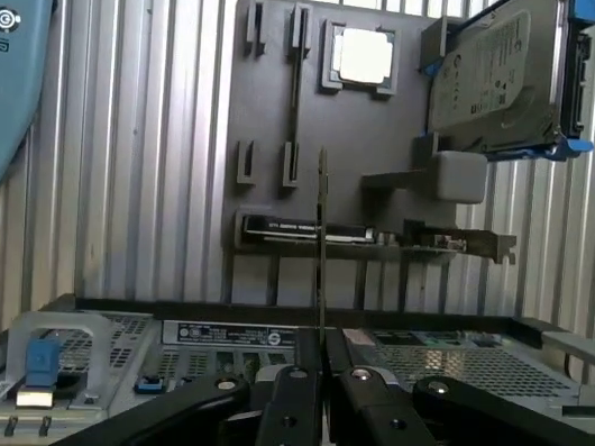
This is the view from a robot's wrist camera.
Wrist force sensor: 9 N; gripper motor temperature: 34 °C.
How far into the scene is the CPU chip at pixel (363, 55), counting from the camera?
14.1 inches.
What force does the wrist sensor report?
9 N
Is the hard drive at pixel (505, 61) less than 21 inches out from the lens? Return a boolean.
True
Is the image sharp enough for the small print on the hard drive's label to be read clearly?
No, the small print on the label is too blurred to be read clearly.
Checking: how far is the expansion card at pixel (372, 237) from the spot at pixel (265, 110)?
5.5 inches.
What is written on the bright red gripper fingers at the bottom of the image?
The gripper fingers at the bottom of the image are black, not bright red.
What's the 3D distance the hard drive at pixel (505, 61) to the point at (510, 121)?
1.6 inches.
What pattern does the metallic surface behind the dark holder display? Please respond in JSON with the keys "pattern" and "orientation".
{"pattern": "ridged stripes", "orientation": "vertical"}
